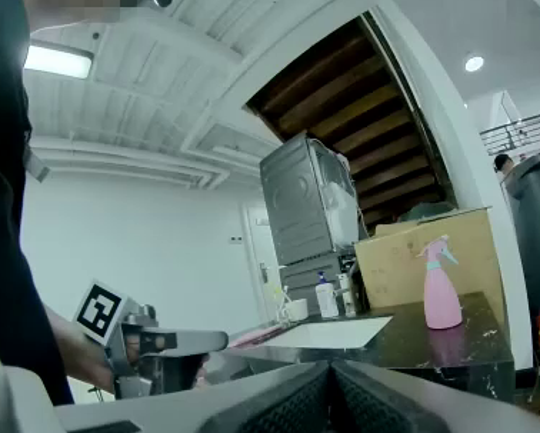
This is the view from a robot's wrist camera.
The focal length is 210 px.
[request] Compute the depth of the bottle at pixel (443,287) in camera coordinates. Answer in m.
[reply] 0.34 metres from the camera.
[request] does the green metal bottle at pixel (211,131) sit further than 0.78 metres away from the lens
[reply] I'd need a view that shows the green metal bottle, and this one doesn't.
